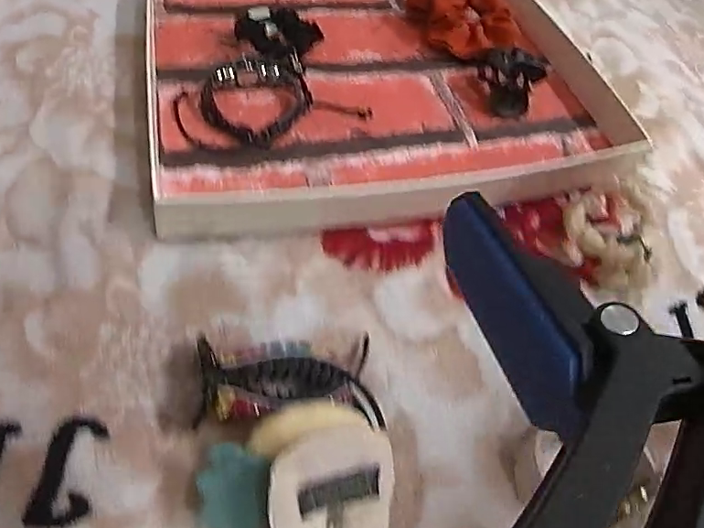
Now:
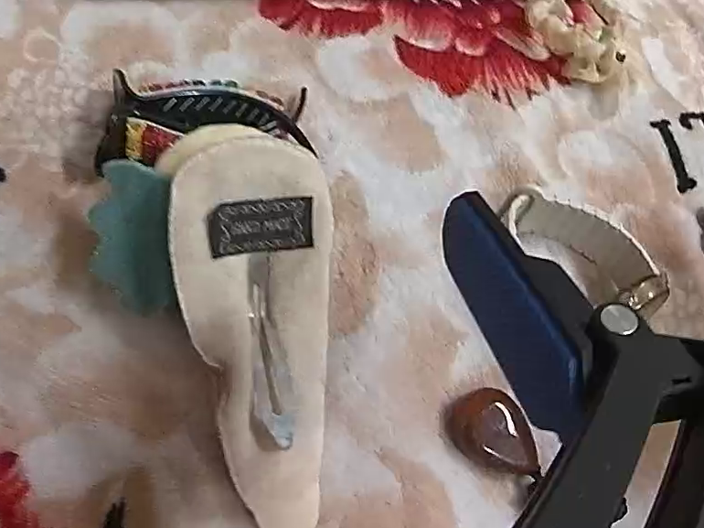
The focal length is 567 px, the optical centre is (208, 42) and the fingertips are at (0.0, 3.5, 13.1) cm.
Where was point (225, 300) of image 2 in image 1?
out of view
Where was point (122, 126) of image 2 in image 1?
[213, 393]
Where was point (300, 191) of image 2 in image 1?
[370, 461]
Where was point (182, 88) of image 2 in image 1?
[262, 354]
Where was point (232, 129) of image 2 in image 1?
[314, 411]
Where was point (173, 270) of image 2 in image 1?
out of view
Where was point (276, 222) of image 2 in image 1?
[350, 484]
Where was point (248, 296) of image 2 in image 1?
out of view
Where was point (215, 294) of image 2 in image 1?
out of view
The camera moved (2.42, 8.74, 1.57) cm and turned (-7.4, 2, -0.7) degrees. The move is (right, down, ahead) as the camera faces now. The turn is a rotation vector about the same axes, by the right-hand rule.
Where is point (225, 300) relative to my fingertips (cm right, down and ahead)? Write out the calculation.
In image 1: out of view, so can't triangulate
Depth ≈ 14.9 cm
Right of the camera ≈ 0.5 cm
Down from the camera ≈ 7.3 cm
From the fingertips = (right, down, depth) - fingertips = (0.5, 7.3, 14.9) - (0.0, 3.5, 13.1) = (0.5, 3.8, 1.8) cm
Between the fingers? no
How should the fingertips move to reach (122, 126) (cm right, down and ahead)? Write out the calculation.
In image 1: (213, 393)
Lens distortion: too large to triangulate
Depth ≈ 20.0 cm
Right of the camera = (x - centre x) × depth / focal length = (122 - 208) × 20.0 / 567 = -3.0 cm
Down from the camera = (y - centre y) × depth / focal length = (126 - 42) × 20.0 / 567 = 3.0 cm
From the fingertips = (right, down, depth) - fingertips = (-3.0, 3.0, 20.0) - (0.0, 3.5, 13.1) = (-3.0, -0.5, 6.9) cm
Between the fingers? no
